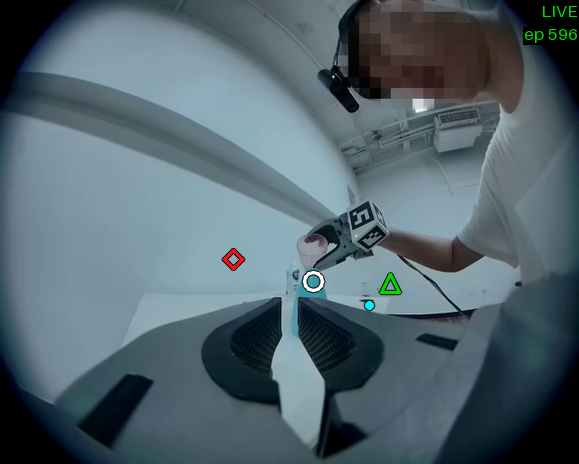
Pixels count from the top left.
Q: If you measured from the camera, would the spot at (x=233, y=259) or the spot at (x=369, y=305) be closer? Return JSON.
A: {"value": "spot at (x=369, y=305)"}
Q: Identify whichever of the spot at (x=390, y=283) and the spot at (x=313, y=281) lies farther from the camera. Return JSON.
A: {"value": "spot at (x=390, y=283)"}
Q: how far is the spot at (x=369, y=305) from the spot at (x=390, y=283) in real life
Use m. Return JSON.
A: {"value_m": 2.176}
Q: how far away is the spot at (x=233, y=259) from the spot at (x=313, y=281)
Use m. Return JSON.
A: {"value_m": 0.544}
